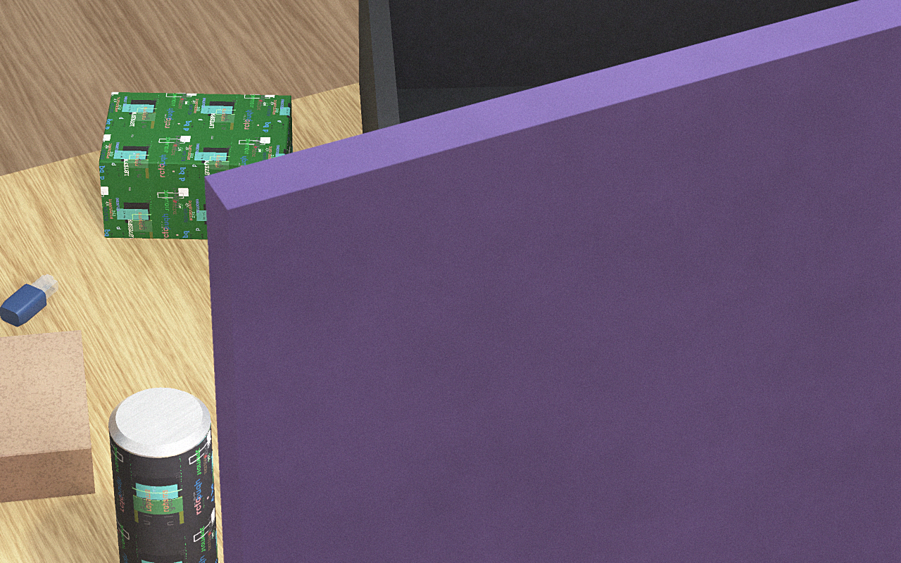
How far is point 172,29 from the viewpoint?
3201 millimetres

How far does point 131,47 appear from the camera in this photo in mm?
3171

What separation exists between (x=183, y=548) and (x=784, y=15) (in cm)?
64.4

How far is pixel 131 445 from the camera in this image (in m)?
1.399

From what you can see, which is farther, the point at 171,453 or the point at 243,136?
the point at 243,136

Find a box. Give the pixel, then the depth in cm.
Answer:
[179, 154], 171.5 cm

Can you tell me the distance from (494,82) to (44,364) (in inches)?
17.03

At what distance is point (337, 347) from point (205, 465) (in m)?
0.493

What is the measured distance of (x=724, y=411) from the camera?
3.460 feet

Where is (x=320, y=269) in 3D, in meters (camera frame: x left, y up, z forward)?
(0.044, 0.004, 0.916)

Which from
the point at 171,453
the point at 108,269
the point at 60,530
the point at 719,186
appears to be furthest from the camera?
the point at 108,269

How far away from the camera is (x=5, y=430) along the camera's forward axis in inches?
60.95

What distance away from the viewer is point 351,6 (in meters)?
3.245

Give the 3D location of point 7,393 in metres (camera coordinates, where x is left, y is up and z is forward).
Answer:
(0.256, -0.065, 1.573)

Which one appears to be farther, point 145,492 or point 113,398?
point 113,398

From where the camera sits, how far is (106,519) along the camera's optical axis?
154.6cm

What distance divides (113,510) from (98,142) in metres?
1.513

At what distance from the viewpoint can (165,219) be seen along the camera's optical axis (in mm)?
1735
